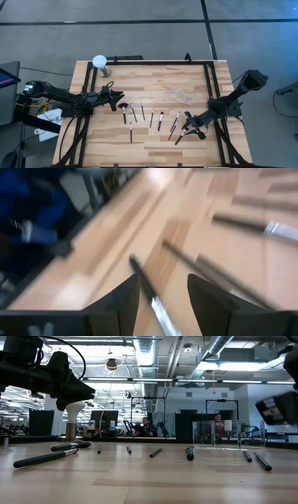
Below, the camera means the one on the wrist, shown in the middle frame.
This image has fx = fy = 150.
in the cam frame, jaws up or down toward the shiny ferrule located at x=162, y=315
Down
What distance along the pointing axis separates the jaws from the shiny ferrule located at x=162, y=315?
About 21 mm
